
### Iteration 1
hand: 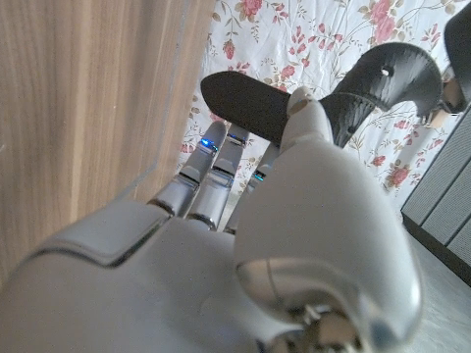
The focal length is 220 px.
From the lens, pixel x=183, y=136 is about 29.8 inches away.
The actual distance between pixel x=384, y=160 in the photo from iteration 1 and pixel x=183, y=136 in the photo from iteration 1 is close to 28.3 inches.
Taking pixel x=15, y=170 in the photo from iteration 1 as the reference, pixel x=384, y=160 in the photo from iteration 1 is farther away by 24.0 inches.

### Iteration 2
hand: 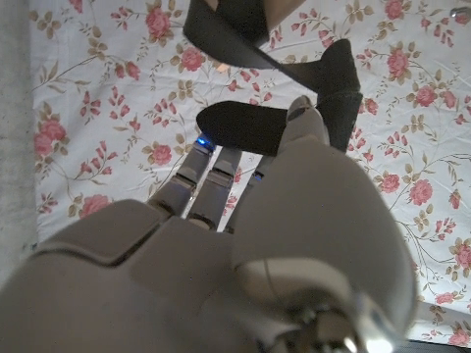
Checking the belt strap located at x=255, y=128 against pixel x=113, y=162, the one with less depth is the belt strap located at x=255, y=128.
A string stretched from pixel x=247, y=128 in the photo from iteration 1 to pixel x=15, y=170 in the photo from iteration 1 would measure 6.7 inches.
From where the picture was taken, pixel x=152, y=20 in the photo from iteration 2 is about 20.8 inches away.
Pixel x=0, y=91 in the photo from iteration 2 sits 22.3 inches from the camera.
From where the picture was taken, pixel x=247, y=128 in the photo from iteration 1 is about 5.7 inches away.
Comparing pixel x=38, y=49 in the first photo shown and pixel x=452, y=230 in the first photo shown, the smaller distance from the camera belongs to pixel x=38, y=49 in the first photo shown.
